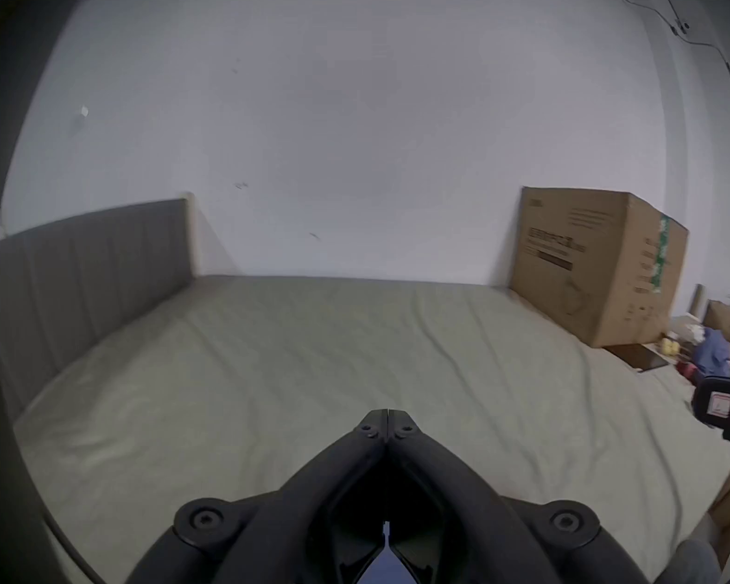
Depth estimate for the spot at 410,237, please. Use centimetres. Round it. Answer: 110 centimetres.
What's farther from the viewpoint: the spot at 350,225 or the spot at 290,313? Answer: The spot at 350,225.
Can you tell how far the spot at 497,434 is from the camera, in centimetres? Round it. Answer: 35 centimetres.
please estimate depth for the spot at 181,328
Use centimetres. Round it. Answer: 63 centimetres.
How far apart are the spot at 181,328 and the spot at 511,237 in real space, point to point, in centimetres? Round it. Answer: 135 centimetres.
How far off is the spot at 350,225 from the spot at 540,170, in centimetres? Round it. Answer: 95 centimetres.
